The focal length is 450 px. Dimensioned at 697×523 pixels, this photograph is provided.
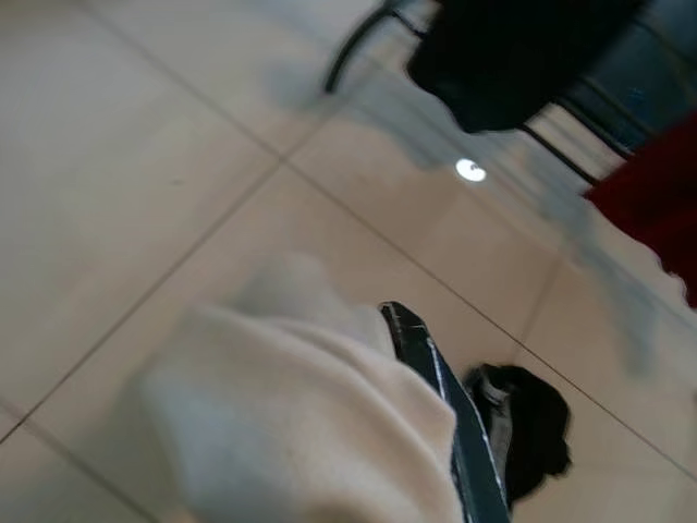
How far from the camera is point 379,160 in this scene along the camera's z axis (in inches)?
35.77

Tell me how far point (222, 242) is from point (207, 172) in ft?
0.462

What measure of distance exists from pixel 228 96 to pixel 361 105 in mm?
276

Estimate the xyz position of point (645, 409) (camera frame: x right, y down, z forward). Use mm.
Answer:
(572, 284, 840)

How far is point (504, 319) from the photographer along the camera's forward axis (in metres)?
0.848

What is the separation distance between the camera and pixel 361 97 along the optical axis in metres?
0.950

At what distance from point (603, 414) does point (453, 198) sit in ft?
1.647

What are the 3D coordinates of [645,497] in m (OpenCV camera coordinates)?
(0.535, 0.425, 0.787)

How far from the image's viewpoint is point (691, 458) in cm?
83.4

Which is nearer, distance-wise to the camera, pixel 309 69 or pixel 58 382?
pixel 58 382

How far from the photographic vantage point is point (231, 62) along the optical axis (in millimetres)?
893

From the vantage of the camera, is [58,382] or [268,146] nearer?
[58,382]

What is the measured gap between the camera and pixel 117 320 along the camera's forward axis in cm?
69.6

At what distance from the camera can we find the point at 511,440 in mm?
730

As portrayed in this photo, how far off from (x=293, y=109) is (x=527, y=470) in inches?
31.18

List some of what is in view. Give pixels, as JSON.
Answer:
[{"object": "cream cloth", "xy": [293, 425]}]

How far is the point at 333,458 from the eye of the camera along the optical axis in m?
0.100
